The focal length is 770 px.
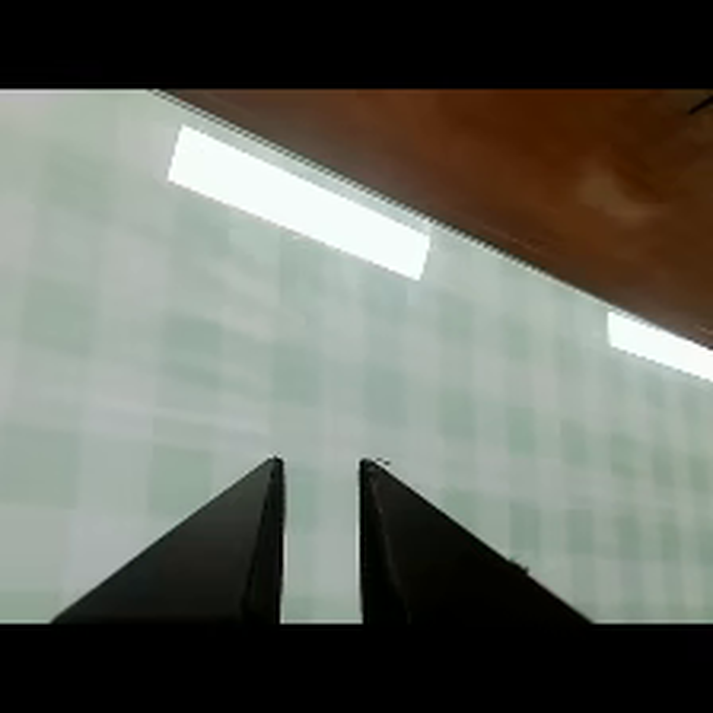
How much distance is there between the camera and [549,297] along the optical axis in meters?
0.69

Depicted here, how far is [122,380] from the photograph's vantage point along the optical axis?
408mm

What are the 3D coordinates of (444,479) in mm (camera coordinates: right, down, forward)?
(81, 80, 553)

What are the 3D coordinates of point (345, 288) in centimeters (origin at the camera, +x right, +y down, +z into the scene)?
(0.9, -5.6, 52.9)

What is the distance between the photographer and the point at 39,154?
0.41 m

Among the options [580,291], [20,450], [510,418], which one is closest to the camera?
[20,450]

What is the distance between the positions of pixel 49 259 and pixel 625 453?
552mm

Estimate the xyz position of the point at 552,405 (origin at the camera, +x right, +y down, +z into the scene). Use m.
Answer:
(0.190, 0.032, 0.661)

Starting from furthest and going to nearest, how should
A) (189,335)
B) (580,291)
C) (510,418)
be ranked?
(580,291), (510,418), (189,335)

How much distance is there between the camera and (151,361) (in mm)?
421

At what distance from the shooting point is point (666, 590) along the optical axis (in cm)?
71.9

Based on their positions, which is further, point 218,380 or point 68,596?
point 218,380

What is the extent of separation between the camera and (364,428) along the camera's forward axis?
1.684 ft

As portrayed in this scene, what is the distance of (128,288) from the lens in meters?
0.42

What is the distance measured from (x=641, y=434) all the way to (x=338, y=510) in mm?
400

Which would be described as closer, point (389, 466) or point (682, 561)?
point (389, 466)

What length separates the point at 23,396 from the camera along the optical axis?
373 mm

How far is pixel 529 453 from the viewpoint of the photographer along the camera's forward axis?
62.5 centimetres

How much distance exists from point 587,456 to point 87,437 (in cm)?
45.8

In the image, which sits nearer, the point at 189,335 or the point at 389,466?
the point at 189,335

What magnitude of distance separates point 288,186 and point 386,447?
189 mm

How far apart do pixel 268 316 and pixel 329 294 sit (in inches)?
2.20

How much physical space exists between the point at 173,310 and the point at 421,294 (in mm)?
215
